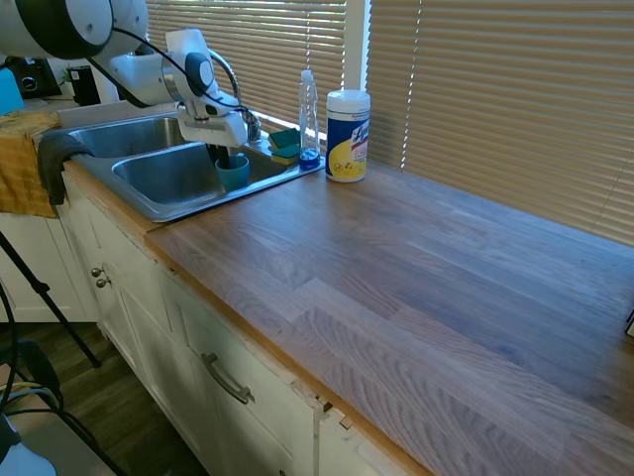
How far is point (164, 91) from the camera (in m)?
0.776
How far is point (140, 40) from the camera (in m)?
0.587
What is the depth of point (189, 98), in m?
0.798
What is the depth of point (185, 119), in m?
0.961
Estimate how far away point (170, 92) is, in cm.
77.8
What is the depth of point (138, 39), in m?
0.582
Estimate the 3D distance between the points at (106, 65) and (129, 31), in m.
0.148
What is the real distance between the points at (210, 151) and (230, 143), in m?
0.095
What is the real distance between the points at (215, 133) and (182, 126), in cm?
11.5
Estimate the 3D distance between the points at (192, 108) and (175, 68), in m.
0.136
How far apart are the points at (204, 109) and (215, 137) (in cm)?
7.6
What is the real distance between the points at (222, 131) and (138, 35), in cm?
34.3
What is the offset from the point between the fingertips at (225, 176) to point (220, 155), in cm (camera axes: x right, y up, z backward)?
0.0, 4.3, 5.5
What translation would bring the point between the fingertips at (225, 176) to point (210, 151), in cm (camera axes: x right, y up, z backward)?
-2.8, 5.6, 4.1
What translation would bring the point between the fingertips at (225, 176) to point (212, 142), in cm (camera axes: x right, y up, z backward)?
-1.4, 7.0, 7.6
